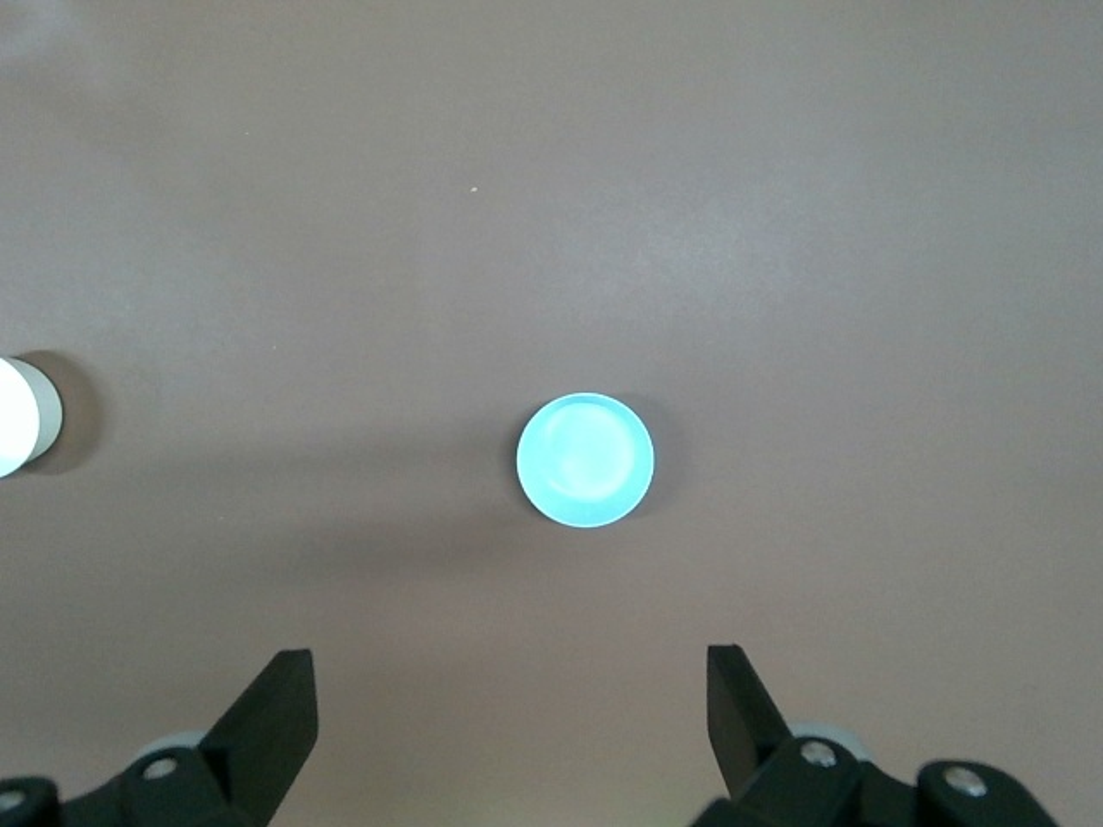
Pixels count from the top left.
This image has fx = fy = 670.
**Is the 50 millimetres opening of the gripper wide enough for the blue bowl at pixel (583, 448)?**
nope

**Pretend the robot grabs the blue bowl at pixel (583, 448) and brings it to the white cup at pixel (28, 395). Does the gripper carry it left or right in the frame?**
left

